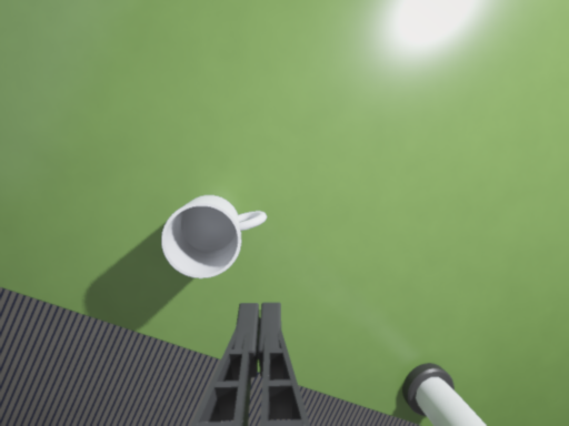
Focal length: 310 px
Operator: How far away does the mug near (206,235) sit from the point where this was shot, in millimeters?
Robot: 454 mm
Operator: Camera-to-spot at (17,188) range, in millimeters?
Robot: 410 mm
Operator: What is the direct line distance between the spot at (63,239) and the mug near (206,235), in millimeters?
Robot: 192 mm
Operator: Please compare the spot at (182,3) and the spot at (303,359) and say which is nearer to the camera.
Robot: the spot at (182,3)
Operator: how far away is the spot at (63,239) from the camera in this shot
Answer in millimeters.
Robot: 427 mm
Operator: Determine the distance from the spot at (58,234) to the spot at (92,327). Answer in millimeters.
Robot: 978 mm
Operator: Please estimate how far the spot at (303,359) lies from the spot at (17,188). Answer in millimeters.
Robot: 487 mm
